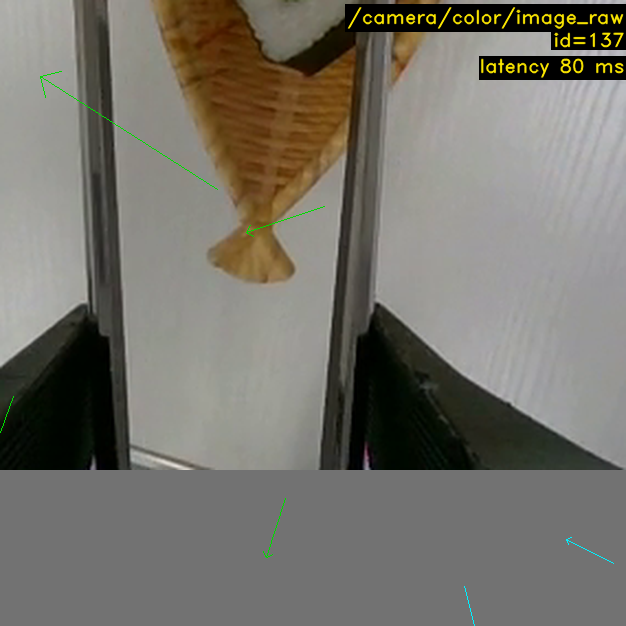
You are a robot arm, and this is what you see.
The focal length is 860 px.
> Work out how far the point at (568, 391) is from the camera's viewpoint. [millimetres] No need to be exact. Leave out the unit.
370
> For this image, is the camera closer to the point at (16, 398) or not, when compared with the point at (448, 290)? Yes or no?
yes
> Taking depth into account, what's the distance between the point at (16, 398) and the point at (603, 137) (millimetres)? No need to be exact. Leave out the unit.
255
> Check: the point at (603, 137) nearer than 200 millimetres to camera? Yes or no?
no
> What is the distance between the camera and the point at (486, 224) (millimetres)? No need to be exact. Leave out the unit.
336
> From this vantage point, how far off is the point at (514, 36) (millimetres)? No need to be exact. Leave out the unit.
294
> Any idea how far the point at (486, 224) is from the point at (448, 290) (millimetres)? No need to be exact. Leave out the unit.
35
